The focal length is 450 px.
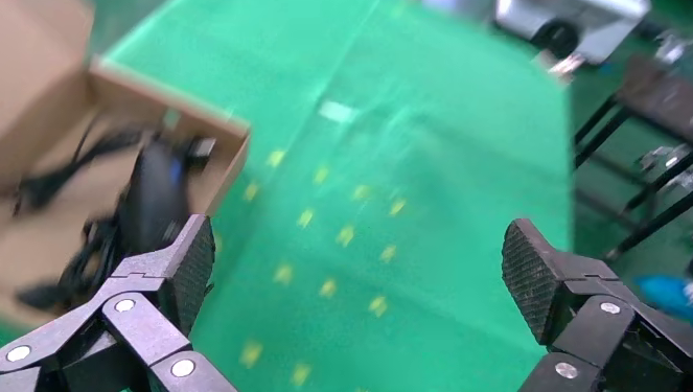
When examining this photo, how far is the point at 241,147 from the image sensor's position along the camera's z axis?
433 mm

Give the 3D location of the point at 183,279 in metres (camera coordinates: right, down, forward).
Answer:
(-0.046, 0.024, 0.124)

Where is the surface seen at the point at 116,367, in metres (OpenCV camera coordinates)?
(-0.052, 0.039, 0.099)

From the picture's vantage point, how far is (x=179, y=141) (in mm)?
445

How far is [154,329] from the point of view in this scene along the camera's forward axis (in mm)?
93

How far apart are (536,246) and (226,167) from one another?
1.200ft

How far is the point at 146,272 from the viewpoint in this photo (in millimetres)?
117

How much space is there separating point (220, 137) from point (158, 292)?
1.162ft

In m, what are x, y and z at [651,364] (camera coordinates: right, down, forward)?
(0.065, 0.036, 0.100)

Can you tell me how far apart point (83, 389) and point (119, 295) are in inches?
0.82

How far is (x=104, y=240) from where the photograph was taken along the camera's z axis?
13.64 inches

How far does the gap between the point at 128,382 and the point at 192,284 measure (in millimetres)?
34

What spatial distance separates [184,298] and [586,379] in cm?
9.8

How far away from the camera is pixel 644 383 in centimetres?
10.3

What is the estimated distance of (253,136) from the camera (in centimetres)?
50.3

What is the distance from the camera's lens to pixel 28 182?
377 mm

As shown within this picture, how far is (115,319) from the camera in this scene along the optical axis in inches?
3.80
